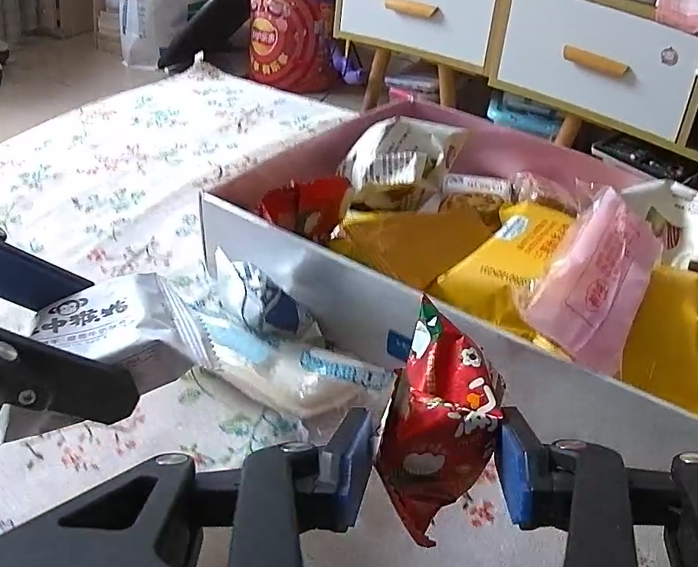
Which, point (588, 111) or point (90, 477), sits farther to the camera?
point (588, 111)

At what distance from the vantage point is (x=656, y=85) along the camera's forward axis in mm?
821

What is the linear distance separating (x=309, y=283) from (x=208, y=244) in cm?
6.4

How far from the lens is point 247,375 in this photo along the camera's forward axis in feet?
0.657

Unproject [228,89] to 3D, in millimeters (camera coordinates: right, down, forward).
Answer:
(-118, -183, 514)

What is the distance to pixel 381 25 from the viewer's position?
43.57 inches

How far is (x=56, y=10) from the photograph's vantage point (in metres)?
1.918

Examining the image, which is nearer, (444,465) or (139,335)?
(444,465)

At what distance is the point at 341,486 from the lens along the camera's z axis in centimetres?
9.3

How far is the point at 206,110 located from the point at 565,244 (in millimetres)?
362

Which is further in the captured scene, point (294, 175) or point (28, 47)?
point (28, 47)

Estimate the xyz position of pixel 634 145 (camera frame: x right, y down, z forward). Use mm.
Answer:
(526, -264, 952)

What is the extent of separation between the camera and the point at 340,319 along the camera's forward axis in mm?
233

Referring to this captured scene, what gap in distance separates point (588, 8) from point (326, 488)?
98.2 cm

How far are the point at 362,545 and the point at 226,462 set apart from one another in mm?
59

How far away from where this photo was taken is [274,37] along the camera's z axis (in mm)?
1338

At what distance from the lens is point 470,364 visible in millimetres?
134

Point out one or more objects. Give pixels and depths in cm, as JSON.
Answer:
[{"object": "box", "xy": [591, 382], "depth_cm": 17.8}, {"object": "red packet", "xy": [441, 417], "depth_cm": 12.3}]
